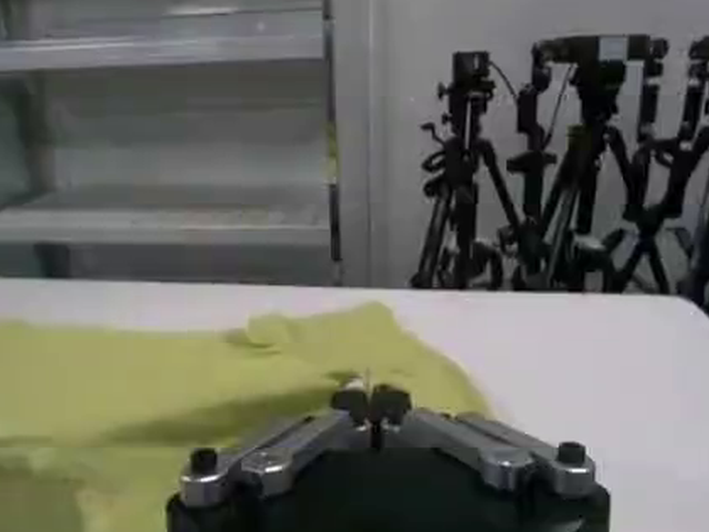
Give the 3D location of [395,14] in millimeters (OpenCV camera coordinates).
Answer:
(110, -665, 1500)

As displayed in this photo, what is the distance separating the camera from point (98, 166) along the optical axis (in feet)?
5.147

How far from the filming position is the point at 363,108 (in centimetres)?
138.8

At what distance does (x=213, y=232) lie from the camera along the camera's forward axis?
3.789 feet

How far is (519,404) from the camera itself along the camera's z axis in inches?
17.38

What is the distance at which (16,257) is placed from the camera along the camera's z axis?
4.899ft

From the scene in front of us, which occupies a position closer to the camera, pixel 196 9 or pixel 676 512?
pixel 676 512

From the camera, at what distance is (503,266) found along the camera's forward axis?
1216mm

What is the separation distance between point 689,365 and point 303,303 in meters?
0.389

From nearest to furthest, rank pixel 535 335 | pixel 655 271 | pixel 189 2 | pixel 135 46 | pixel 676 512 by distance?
pixel 676 512
pixel 535 335
pixel 135 46
pixel 655 271
pixel 189 2

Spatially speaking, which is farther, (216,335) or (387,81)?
(387,81)

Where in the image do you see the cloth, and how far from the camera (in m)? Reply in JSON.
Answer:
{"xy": [115, 401], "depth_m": 0.453}

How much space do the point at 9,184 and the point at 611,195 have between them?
1.526m

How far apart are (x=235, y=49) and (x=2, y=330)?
0.682 meters

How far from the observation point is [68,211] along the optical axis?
135.3 centimetres

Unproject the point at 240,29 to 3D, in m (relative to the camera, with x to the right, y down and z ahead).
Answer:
(-0.287, -0.594, 1.424)

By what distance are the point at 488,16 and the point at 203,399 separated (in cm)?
137.4

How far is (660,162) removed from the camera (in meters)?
1.301
